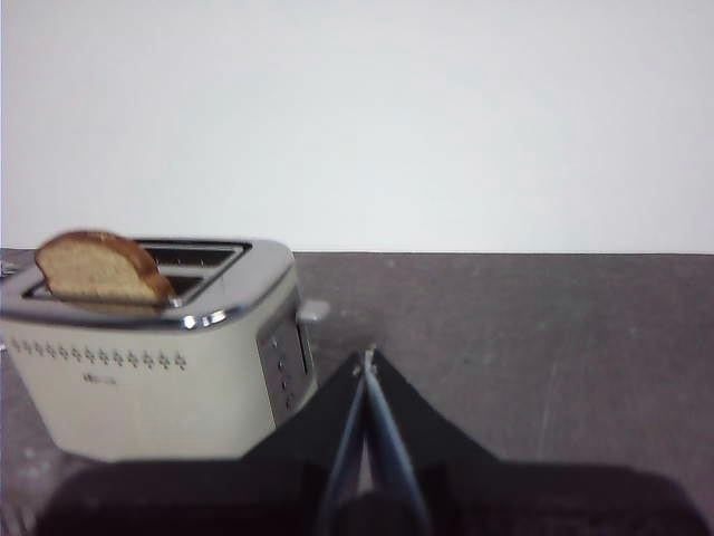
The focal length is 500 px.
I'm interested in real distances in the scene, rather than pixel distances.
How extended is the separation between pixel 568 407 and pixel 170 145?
71.4 centimetres

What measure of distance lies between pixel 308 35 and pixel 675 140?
52.5cm

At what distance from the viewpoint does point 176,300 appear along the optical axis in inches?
15.06

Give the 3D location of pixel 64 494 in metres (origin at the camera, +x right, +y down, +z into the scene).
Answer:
(-0.032, 0.024, 0.054)

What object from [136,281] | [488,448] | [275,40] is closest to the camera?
[136,281]

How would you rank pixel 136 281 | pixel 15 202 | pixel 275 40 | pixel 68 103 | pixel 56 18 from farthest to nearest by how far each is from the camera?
pixel 15 202, pixel 68 103, pixel 56 18, pixel 275 40, pixel 136 281

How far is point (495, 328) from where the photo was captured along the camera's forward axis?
0.615 m

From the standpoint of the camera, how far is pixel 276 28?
724mm

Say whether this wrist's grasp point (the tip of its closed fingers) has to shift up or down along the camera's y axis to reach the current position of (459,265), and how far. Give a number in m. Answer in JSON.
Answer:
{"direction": "up", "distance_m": 0.031}

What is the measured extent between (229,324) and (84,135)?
2.233 ft

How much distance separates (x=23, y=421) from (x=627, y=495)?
2.139 feet

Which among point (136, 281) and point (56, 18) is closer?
point (136, 281)

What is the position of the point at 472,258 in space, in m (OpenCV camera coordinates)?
(0.168, -0.012, 0.791)

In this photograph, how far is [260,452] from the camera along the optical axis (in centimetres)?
8.3

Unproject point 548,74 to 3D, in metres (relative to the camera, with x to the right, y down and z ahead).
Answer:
(0.245, -0.258, 0.679)

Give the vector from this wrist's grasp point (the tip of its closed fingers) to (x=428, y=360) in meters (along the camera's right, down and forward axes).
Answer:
(0.071, 0.078, 0.452)

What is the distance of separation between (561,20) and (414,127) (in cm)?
23.1

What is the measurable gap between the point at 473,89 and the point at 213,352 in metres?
0.527

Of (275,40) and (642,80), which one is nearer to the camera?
(642,80)

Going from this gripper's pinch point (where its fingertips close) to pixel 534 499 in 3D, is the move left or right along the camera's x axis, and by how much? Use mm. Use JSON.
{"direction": "right", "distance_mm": 17}

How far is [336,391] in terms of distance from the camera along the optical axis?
0.103 metres

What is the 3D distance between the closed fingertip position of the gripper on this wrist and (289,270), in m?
0.322

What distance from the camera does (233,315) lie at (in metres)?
0.372

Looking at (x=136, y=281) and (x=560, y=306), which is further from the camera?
(x=560, y=306)

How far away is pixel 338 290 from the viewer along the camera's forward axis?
2.435ft

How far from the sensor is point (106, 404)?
415mm

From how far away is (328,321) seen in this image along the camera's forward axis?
67.0cm
